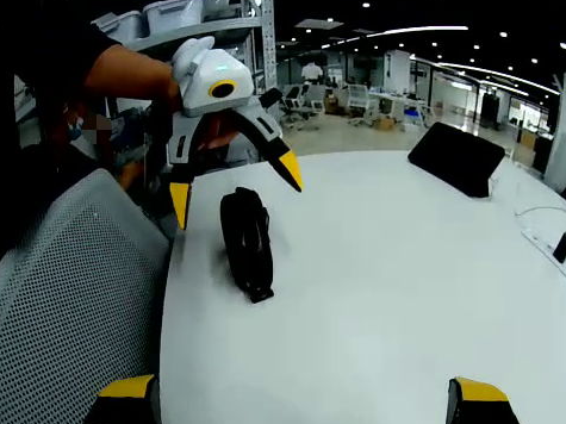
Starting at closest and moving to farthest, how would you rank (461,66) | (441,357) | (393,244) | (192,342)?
(441,357), (192,342), (393,244), (461,66)

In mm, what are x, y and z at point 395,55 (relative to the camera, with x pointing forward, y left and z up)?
(4431, -2320, 3622)

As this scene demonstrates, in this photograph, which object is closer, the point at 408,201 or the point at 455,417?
the point at 455,417

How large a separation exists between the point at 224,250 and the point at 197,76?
21.2 centimetres

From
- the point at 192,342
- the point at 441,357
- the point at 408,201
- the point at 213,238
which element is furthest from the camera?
the point at 408,201

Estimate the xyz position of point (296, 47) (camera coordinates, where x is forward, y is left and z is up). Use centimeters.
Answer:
(482.2, -19.9, 377.2)

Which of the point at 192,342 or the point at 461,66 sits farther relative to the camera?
the point at 461,66

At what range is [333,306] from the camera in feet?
0.746

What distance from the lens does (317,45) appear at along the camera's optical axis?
4806 millimetres

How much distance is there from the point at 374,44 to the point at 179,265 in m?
6.162

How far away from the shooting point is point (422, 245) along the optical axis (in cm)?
29.5

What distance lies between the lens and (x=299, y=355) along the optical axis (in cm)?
18.5

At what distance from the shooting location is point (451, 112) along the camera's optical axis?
427.7 cm

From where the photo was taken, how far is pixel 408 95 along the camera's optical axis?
14.417 ft

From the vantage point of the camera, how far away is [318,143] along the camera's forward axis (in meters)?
3.083

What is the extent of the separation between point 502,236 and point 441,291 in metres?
0.210

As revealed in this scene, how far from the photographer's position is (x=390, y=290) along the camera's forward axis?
0.777 feet

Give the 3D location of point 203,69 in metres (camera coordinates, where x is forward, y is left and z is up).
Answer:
(0.214, 0.080, 0.144)

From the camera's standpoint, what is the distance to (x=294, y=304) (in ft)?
0.767

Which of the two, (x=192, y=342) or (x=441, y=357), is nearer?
(x=441, y=357)

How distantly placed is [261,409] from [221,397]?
1.36 inches

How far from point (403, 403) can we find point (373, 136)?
3663mm
